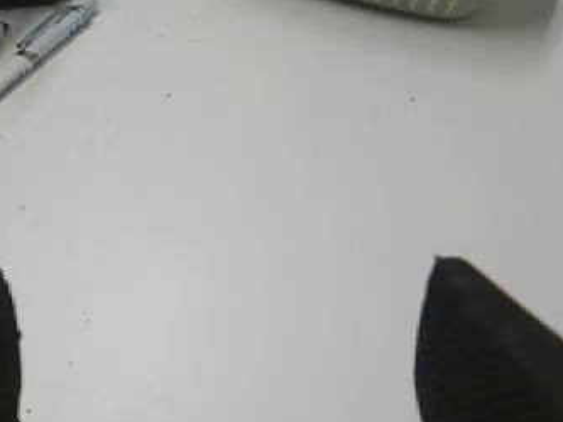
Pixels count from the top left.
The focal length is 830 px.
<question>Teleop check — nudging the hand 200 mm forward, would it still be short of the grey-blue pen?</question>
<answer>Yes.</answer>
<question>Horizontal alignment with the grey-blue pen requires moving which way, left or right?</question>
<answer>Left.</answer>
